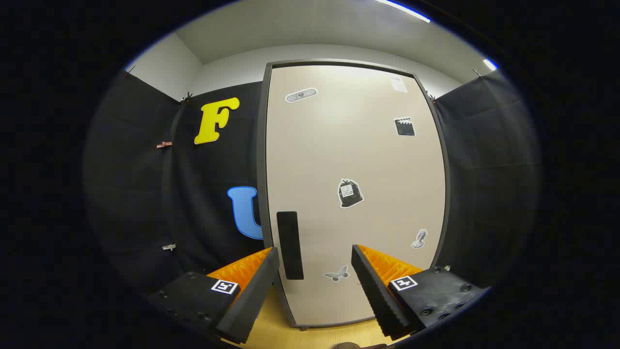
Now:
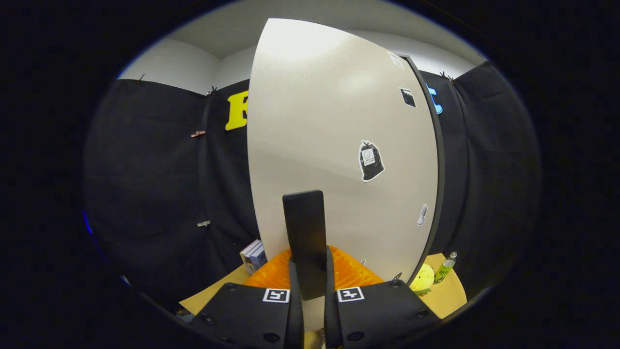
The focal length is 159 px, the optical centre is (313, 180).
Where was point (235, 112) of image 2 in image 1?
[206, 124]
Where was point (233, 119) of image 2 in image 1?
[204, 132]
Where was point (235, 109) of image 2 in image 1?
[207, 121]
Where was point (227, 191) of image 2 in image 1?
[192, 213]
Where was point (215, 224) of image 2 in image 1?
[181, 248]
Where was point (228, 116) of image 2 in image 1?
[199, 128]
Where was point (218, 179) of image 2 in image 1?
[183, 199]
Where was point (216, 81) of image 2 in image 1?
[193, 87]
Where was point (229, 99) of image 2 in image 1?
[203, 108]
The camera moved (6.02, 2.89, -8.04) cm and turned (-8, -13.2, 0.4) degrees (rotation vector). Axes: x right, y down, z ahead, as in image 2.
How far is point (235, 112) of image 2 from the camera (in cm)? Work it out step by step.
Same point in image 1: (206, 124)
Lens distortion: too large to triangulate
Estimated depth ≈ 78.6 cm
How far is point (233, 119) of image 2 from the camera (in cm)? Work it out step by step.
Same point in image 1: (204, 132)
Lens distortion: too large to triangulate
Estimated depth ≈ 79.7 cm
